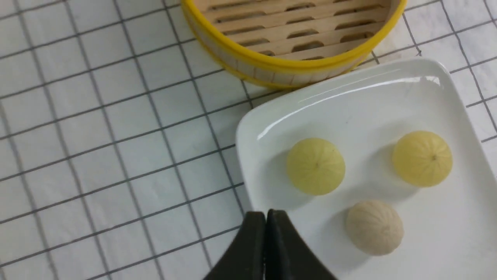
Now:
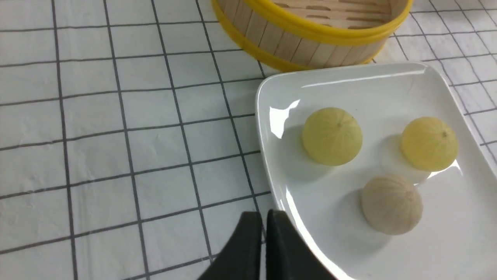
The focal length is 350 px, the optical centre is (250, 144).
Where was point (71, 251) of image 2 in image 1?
out of view
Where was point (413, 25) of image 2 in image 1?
out of view
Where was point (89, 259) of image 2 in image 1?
out of view
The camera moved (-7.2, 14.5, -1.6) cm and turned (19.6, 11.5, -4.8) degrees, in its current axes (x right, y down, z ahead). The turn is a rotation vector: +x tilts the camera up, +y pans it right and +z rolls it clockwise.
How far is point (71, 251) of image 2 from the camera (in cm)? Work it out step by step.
Match in image 1: out of view, so can't triangulate
Depth by eye ≈ 27.0 cm
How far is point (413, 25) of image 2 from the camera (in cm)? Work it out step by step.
Match in image 1: out of view, so can't triangulate
Depth by eye ≈ 54.7 cm
